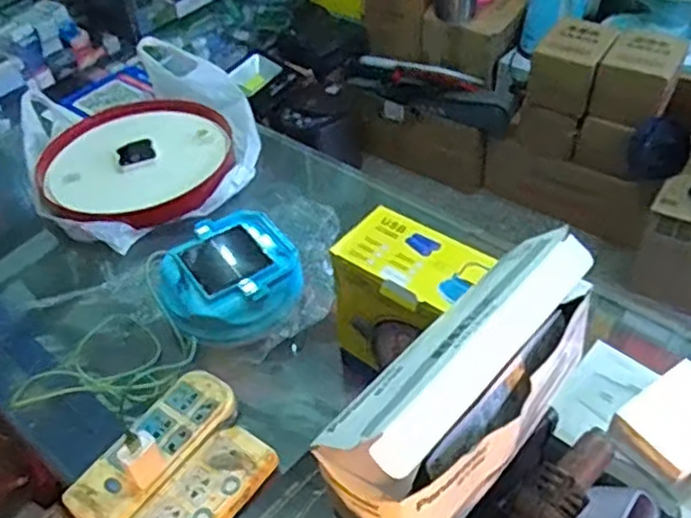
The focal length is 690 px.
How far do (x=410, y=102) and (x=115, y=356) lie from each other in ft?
5.214

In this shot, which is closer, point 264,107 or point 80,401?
point 80,401

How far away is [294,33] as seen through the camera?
2498mm

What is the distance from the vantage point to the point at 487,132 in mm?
2276

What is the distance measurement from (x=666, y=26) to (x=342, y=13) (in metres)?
1.070

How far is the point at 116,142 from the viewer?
3.638ft

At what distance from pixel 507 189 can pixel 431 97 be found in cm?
38.5

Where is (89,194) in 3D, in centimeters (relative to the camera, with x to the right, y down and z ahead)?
(-39.3, -9.9, 105.3)

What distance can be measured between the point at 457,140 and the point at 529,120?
1.088 ft

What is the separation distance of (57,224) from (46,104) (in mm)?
311

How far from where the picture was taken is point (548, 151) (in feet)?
6.830

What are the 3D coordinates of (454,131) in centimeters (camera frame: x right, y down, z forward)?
(36.5, -42.9, 234.3)

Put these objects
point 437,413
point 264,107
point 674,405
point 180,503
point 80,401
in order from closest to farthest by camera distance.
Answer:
point 437,413, point 674,405, point 180,503, point 80,401, point 264,107

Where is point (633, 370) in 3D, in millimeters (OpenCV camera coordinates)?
(271, 105, 666)

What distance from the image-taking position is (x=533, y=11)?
2172 millimetres

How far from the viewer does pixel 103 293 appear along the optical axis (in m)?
0.899

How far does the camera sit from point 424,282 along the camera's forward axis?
0.654 meters

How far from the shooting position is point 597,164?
78.95 inches

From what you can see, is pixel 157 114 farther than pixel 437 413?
Yes

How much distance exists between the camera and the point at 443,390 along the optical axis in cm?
40.3

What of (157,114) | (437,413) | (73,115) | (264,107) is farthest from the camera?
(264,107)

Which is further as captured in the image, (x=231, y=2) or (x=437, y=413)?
(x=231, y=2)

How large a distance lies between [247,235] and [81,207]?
1.091 ft
